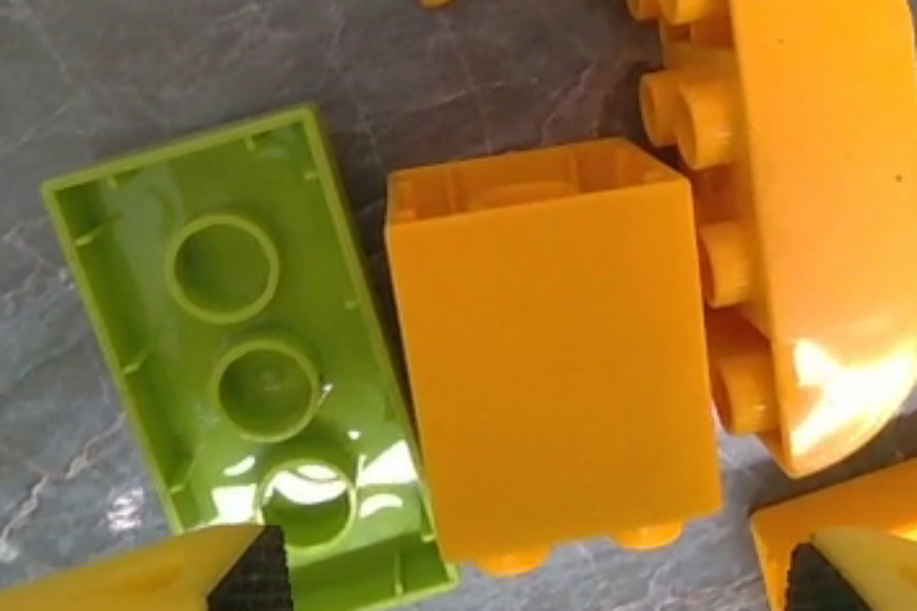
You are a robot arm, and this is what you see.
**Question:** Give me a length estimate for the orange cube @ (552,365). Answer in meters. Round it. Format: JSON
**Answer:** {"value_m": 0.04}

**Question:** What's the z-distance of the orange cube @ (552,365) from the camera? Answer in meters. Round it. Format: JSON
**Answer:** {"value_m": 0.11}

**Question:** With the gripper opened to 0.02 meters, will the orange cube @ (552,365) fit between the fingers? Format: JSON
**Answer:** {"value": false}

